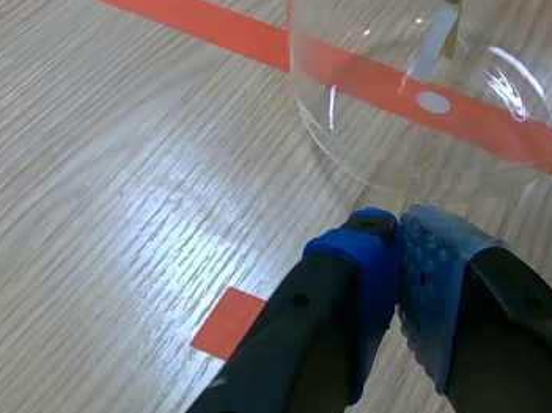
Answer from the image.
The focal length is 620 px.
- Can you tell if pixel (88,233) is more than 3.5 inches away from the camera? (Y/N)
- Y
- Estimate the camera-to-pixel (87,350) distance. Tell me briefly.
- About 6.7 inches from the camera.
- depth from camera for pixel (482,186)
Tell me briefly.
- 7.4 inches, roughly.
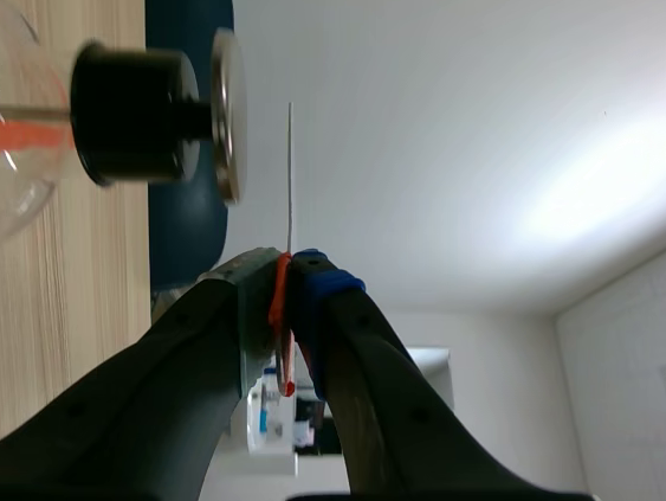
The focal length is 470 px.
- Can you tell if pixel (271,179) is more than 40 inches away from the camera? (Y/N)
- Y
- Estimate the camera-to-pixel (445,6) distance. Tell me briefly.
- About 38.8 inches from the camera.
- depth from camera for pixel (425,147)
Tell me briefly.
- 55.0 inches, roughly.
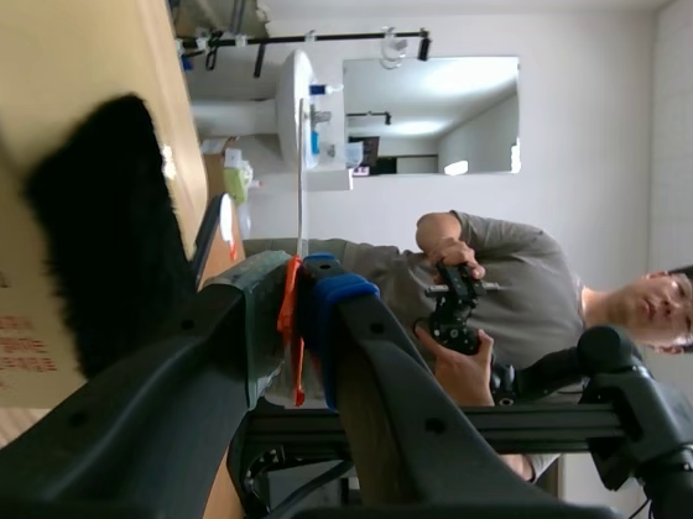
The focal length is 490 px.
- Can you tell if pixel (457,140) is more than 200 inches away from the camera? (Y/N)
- N
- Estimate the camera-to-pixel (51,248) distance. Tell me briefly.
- About 4.9 inches from the camera.
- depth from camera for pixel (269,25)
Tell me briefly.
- 92.1 inches, roughly.
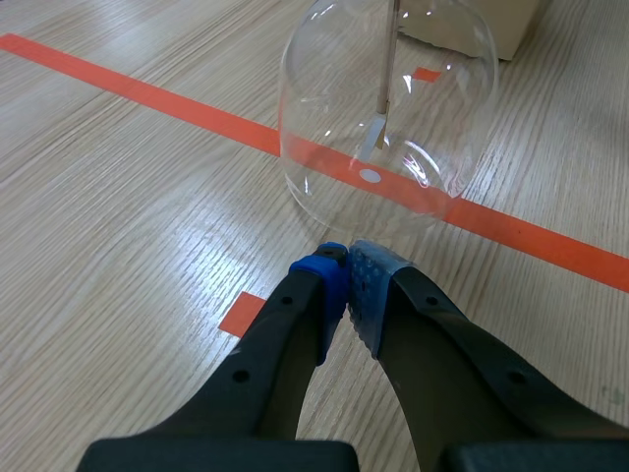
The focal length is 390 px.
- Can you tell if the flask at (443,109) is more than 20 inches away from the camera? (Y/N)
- N
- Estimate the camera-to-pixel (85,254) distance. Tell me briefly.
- About 7.4 inches from the camera.
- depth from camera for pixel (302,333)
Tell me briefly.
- 4.0 inches, roughly.
